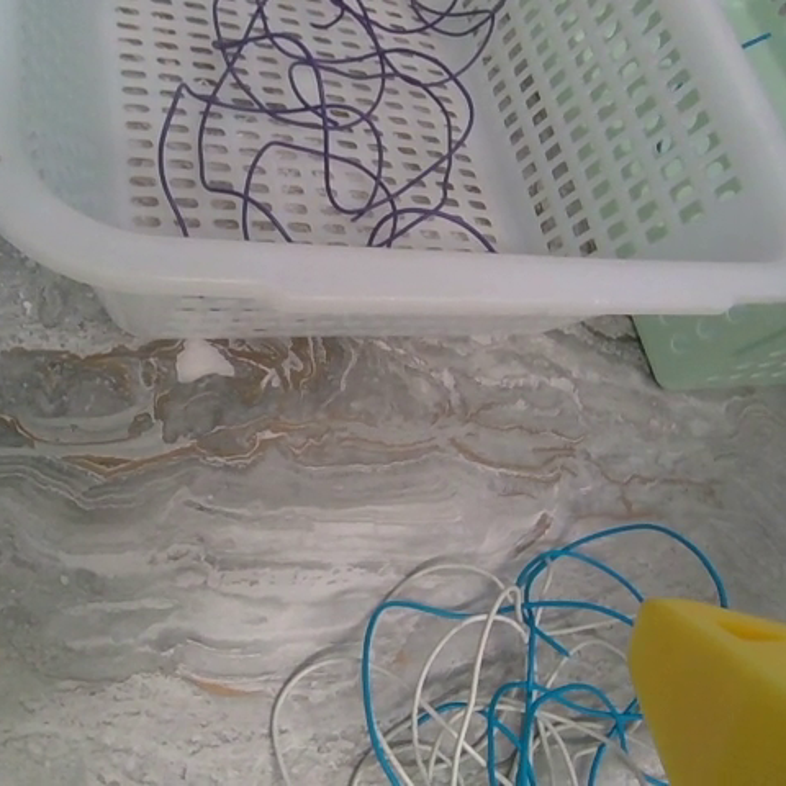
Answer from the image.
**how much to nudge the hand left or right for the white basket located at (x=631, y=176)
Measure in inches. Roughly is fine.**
5 inches to the right to line up with the white basket located at (x=631, y=176).

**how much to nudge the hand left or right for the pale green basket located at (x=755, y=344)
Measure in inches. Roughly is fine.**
7 inches to the right to line up with the pale green basket located at (x=755, y=344).

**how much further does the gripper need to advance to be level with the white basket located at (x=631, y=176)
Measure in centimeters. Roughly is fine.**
I'd say 21 centimeters.

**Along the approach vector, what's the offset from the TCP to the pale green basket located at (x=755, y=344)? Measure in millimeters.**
Something like 175 millimeters.

